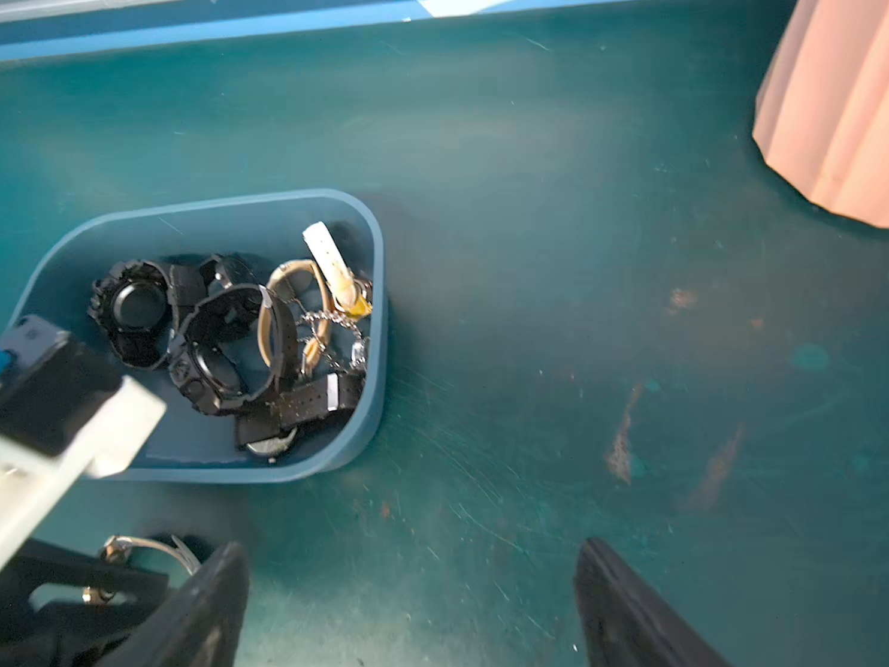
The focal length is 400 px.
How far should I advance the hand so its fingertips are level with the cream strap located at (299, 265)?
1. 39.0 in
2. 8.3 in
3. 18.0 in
2
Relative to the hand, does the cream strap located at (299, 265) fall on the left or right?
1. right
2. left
2
